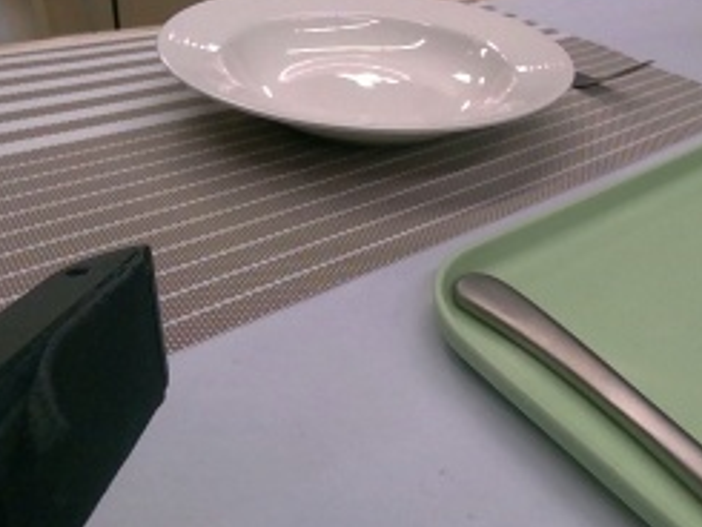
Tell me which of the spot at pixel (179, 293) and the spot at pixel (136, 35) sits nearer to the lens.
spot at pixel (179, 293)

Which lies at the greater depth: the spot at pixel (38, 221) or the spot at pixel (431, 47)?
spot at pixel (431, 47)

Range to the spot at pixel (50, 382) (metres)?
0.067

What's the distance from my viewpoint to the spot at pixel (485, 431) (metres)?
0.174

Using depth, how far is the spot at pixel (38, 221) from the spot at pixel (179, 293) (metres)?
0.072

0.2 meters — is the spot at pixel (55, 296) closer than that to the camera?
yes

